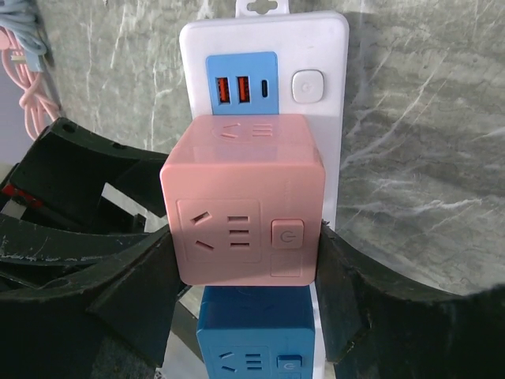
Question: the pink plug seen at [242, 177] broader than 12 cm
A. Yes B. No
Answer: B.

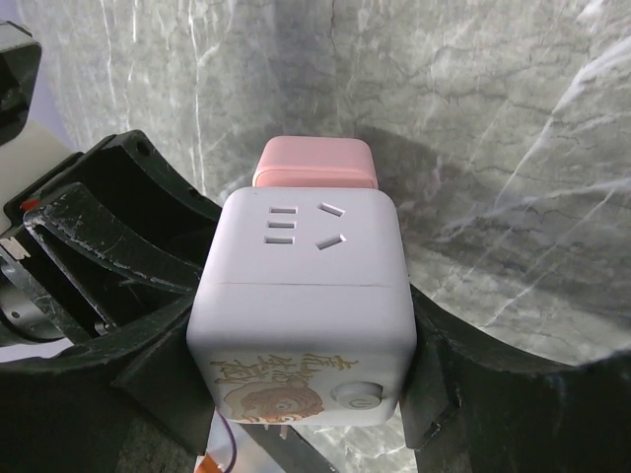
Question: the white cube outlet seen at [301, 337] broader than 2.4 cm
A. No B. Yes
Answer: B.

